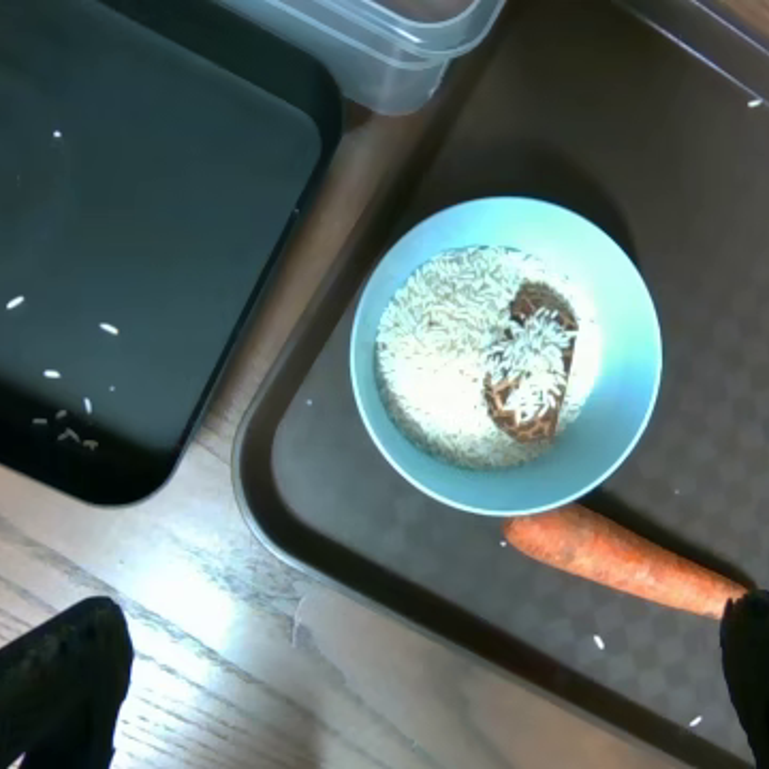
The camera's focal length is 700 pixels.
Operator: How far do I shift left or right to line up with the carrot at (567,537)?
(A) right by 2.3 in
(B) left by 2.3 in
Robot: A
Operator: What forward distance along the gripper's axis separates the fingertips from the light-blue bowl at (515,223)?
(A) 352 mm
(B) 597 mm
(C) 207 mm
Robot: C
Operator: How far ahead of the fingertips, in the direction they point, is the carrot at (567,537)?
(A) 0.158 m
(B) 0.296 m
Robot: A
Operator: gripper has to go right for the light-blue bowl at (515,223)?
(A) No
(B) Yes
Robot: B
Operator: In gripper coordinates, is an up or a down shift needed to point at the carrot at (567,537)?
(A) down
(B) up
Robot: A
